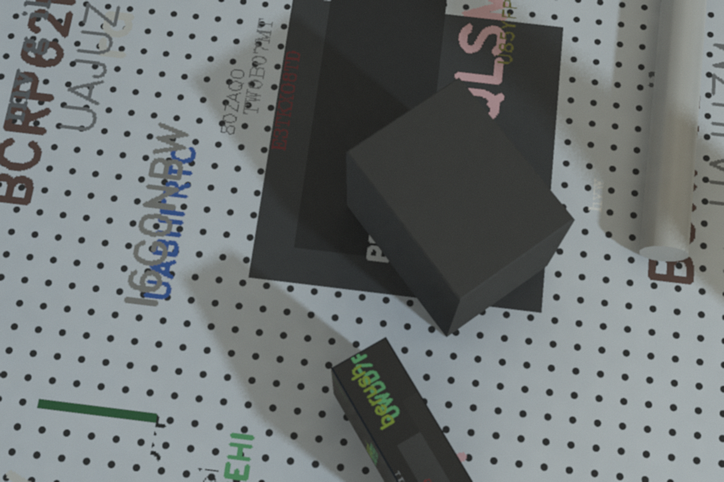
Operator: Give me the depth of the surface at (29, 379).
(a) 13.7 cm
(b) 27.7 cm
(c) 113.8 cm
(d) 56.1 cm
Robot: d
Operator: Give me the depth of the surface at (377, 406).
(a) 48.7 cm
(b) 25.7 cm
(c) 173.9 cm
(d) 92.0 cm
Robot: a
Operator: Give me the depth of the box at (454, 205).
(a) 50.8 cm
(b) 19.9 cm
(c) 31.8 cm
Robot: a
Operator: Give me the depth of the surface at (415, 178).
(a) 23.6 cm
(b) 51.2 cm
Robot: b
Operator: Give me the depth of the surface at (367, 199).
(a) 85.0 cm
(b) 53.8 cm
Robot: b
